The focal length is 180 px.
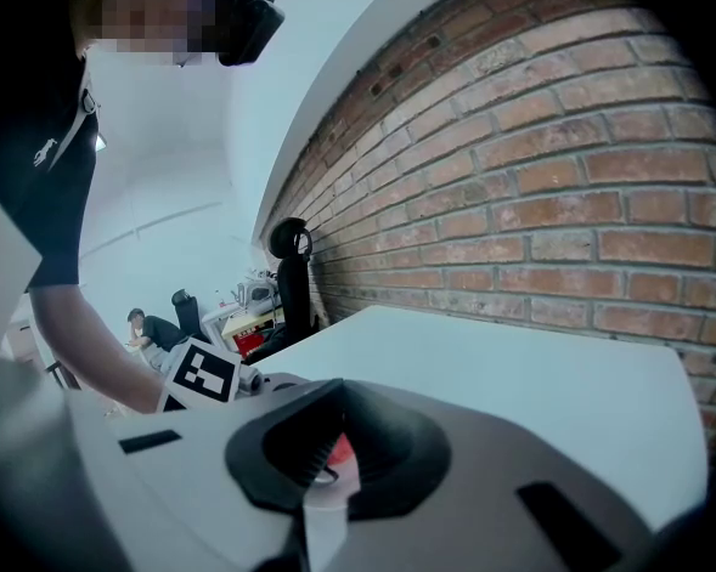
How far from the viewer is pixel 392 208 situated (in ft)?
1.51

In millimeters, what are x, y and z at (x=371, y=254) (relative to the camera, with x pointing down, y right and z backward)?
(-102, 43, -585)

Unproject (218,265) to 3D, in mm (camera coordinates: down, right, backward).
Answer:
(-265, -1690, -1897)

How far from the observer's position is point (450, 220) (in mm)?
352

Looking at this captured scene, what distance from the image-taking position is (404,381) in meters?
0.27

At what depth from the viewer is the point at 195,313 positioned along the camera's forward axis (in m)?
1.58

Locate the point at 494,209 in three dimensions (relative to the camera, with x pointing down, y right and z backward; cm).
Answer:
(-13.8, 24.4, -27.7)

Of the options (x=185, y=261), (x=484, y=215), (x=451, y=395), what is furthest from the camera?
(x=185, y=261)

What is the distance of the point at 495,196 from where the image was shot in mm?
266

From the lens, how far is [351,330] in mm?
499

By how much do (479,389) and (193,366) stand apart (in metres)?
0.34

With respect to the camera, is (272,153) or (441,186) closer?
(441,186)

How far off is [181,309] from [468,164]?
246.5 centimetres

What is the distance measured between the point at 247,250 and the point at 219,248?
1.148ft

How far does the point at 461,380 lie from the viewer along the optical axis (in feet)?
0.77

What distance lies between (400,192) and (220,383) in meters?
0.49

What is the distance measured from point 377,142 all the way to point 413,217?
0.735 feet

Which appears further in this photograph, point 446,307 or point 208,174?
point 208,174

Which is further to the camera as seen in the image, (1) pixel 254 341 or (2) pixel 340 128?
(1) pixel 254 341

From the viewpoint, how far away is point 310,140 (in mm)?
578

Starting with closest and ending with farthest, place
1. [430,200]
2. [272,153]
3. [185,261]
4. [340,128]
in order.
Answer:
[430,200], [340,128], [272,153], [185,261]

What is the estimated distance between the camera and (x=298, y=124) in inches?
17.91

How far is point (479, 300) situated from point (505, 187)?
0.23m
